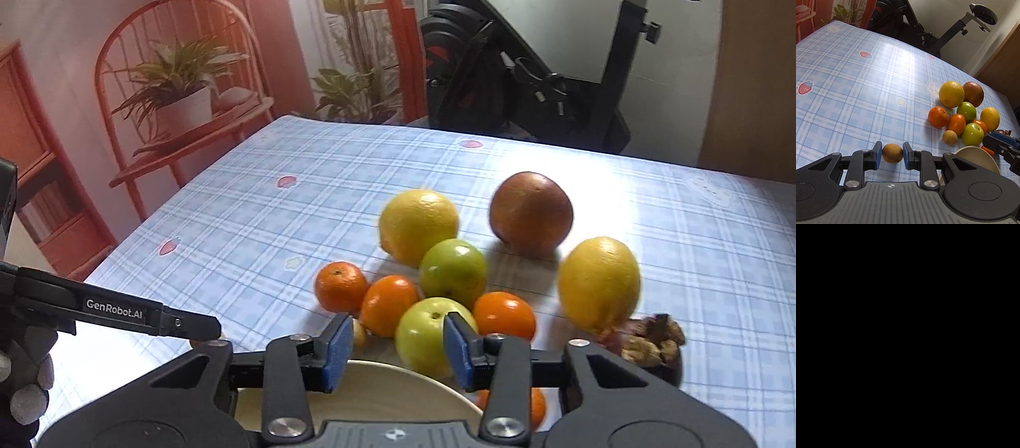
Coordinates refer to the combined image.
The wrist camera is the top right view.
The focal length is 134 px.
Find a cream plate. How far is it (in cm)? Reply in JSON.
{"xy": [977, 159], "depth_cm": 21.4}
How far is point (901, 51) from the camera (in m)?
0.35
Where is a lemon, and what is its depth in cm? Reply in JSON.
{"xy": [989, 116], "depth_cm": 27.2}
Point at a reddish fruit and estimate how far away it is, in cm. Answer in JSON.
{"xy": [973, 94], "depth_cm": 28.5}
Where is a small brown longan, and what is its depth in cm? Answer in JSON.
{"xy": [892, 153], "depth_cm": 14.1}
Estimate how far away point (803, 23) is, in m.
0.46
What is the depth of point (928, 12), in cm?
99.4
